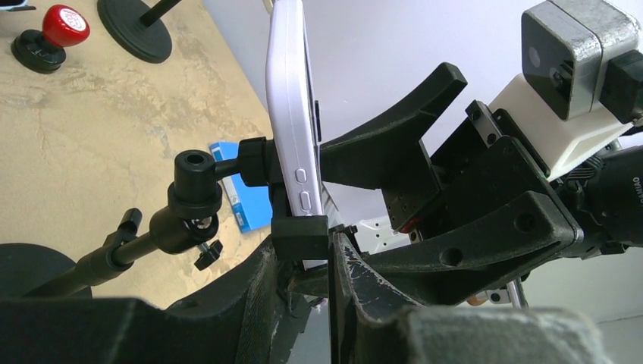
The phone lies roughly 7.2 cm from the fingertips.
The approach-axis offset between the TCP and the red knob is 24.9 cm.
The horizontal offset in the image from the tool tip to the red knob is 25.0 cm to the left.
